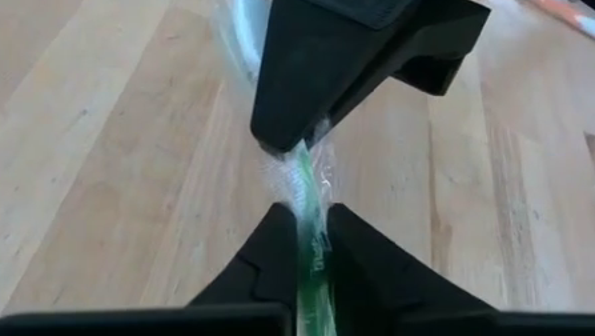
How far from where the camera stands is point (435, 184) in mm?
268

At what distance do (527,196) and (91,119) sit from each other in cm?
27.0

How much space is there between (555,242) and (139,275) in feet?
0.81

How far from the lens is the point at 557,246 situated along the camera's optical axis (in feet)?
0.91

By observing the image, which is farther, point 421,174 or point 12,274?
point 421,174

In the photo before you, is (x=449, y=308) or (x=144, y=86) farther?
(x=144, y=86)

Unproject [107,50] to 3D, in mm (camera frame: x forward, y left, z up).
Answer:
(233, 107, 66)

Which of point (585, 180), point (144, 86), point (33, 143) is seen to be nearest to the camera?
point (33, 143)

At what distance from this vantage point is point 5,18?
0.724ft

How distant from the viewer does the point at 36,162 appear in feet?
0.62

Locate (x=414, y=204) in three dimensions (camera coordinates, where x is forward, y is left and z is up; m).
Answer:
(0.255, -0.067, -0.021)

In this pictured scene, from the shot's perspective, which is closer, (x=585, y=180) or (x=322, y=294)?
(x=322, y=294)

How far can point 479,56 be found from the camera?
0.36 m

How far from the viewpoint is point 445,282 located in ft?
0.23

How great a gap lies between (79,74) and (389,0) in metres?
0.18

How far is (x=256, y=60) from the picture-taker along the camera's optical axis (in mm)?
111

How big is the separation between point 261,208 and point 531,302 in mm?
160

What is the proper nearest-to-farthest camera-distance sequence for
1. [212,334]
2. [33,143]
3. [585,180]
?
1. [212,334]
2. [33,143]
3. [585,180]

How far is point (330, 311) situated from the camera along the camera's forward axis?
0.310 feet

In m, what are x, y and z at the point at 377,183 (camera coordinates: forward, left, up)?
(0.253, -0.046, -0.008)

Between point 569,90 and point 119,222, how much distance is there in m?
0.38

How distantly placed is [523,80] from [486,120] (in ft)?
0.25

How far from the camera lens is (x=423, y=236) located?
0.807 ft
